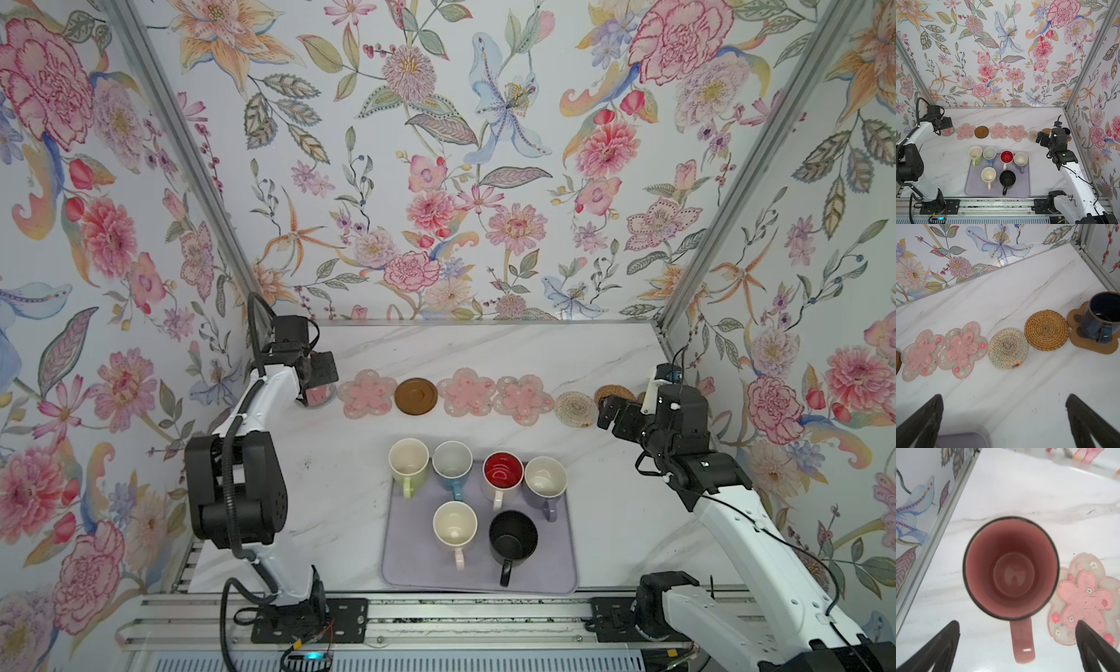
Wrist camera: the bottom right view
Need depth of the point at 952,519 from the camera. Round it.
26cm

please estimate depth for the point at 897,498
Round it.
23cm

Give the depth of the pink flower coaster near 1086,601 relative to the camera. Round it.
21cm

Depth-wise, which is further back, the point at 962,470 or the point at 1020,527?
the point at 962,470

Please compute the straight-line distance between the pink flower coaster near 1086,601 and the point at 997,633. Round it.
17cm

Check which of the point at 979,551 and the point at 947,566 is farther from the camera.
the point at 947,566

